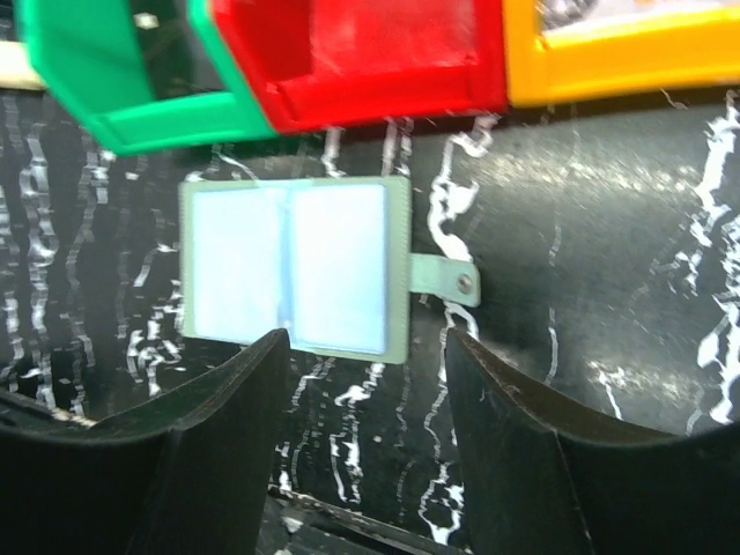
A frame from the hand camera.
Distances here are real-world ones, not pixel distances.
The distance separating the point at <570, 32> and the point at <260, 116> is roughly 5.8 in.
The point at <90, 146> lies at a distance from the point at <1, 414> of about 10.4 in.
The distance separating the point at <401, 179> and the point at <86, 356> is roughly 11.4 in.
Comparing how far the point at <1, 414> and the point at <489, 116> are from the camera, the nearer is the point at <489, 116>.
